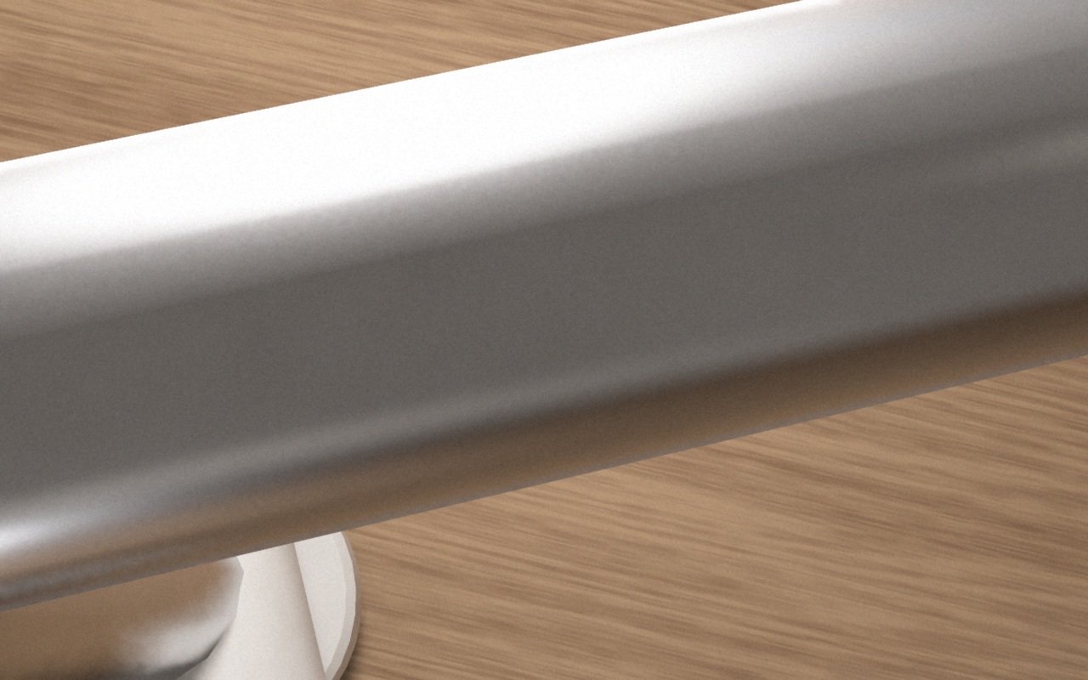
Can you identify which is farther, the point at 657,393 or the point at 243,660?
the point at 243,660

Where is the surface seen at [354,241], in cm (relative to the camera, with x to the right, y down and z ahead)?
(-3.1, -1.6, 28.8)

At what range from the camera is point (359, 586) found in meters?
0.807

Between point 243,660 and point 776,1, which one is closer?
point 243,660

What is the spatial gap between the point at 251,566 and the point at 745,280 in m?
0.432

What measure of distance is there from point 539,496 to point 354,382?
0.542 m

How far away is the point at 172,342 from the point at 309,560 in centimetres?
51.4

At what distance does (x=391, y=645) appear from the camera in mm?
812

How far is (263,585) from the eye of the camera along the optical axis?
692 millimetres

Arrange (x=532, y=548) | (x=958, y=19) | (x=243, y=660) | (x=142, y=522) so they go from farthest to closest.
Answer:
(x=532, y=548)
(x=243, y=660)
(x=958, y=19)
(x=142, y=522)

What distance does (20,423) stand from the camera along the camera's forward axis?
11.03 inches

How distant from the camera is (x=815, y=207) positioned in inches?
11.69

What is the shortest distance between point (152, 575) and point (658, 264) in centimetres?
10.6

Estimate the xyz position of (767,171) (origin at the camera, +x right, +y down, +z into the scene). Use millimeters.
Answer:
(38, -29, 297)

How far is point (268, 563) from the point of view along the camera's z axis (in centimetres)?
69.7

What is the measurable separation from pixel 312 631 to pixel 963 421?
328mm

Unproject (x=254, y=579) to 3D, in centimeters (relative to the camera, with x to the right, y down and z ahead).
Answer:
(-11.4, 9.4, 68.9)

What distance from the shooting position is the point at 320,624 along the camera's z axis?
0.779m

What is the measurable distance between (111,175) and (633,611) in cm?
55.4

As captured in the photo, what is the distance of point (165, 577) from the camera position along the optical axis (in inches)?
23.67

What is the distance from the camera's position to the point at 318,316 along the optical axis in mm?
285

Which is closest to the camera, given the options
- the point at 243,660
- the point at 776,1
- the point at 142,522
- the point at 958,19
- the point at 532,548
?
the point at 142,522

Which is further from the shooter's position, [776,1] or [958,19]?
[776,1]
